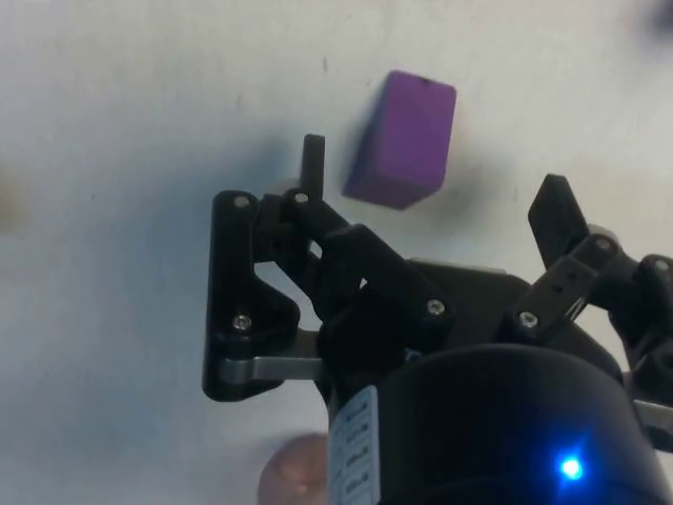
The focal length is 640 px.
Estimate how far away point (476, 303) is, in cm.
14.7
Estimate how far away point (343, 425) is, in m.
0.12
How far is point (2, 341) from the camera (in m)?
0.30
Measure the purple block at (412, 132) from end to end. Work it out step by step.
Physical size ≈ 5.6 cm
Opposite edges: (386, 205), (432, 81)
Size in the image = √((432 - 386)² + (205 - 81)²) = 132 px
